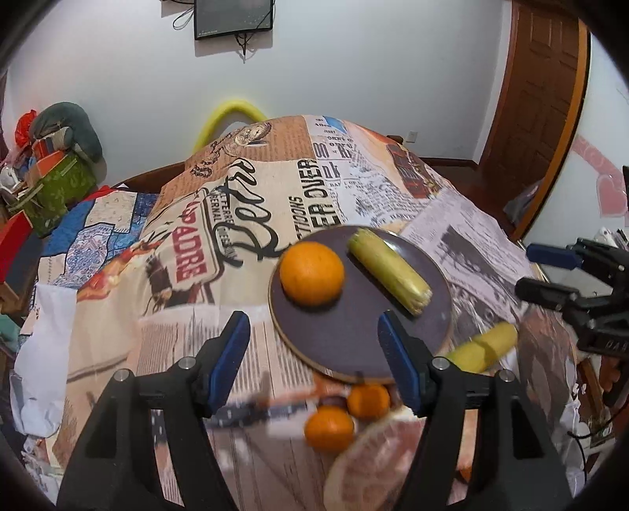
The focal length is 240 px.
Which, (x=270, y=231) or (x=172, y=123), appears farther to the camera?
(x=172, y=123)

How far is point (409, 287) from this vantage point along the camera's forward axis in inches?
8.78

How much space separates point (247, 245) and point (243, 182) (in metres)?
0.16

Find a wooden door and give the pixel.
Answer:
[539, 110]

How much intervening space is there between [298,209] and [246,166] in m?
0.16

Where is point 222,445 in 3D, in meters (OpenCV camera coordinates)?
(-0.072, 0.149, 0.133)

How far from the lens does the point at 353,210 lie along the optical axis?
376 millimetres

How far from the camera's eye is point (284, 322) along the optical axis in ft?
0.69

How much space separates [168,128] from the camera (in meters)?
1.06

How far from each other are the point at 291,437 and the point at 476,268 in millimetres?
305

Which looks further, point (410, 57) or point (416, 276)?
point (410, 57)

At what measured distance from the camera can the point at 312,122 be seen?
22.66 inches

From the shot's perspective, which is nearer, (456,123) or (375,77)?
(375,77)

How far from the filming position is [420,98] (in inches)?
53.40

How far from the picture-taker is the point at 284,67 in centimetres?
103.9

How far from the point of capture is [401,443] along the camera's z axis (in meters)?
0.12

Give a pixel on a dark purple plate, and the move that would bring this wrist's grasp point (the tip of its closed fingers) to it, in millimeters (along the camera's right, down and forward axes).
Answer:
(338, 342), offset (22, 47, 81)

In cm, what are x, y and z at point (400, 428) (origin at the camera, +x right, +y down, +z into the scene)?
(6.2, 12.8, 13.4)

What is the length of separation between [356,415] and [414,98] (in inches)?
72.38
